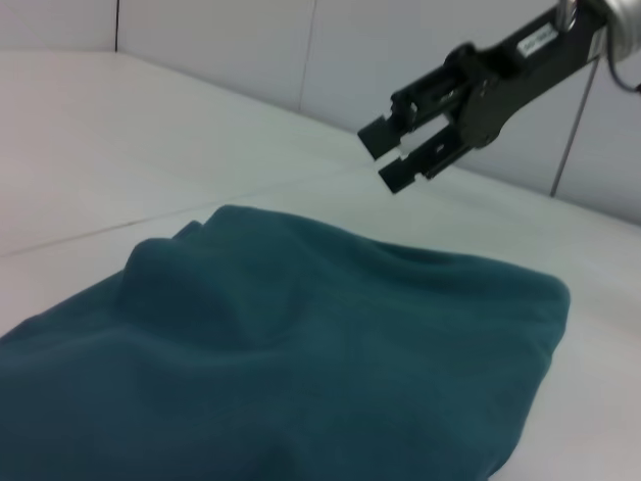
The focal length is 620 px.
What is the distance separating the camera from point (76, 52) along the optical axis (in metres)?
1.012

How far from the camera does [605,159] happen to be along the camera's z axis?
719 mm

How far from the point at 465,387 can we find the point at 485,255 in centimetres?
22.6

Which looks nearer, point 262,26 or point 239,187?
point 239,187

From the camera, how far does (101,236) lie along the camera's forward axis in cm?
43.2

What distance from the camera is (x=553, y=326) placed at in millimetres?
407

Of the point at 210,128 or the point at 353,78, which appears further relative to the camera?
the point at 353,78

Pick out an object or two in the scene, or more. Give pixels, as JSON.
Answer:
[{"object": "shirt", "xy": [303, 365]}]

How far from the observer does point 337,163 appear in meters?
0.717

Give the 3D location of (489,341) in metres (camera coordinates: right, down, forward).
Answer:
(0.100, 0.060, 0.372)

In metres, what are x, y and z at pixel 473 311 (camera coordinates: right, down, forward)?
(0.098, 0.046, 0.402)

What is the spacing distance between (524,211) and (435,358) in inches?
14.94

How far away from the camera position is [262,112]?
2.917 ft

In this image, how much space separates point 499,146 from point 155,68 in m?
0.571

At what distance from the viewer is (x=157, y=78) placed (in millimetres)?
962

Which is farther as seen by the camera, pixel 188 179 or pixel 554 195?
pixel 554 195

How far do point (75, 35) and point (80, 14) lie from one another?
0.109 ft

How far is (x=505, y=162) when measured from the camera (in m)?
0.781
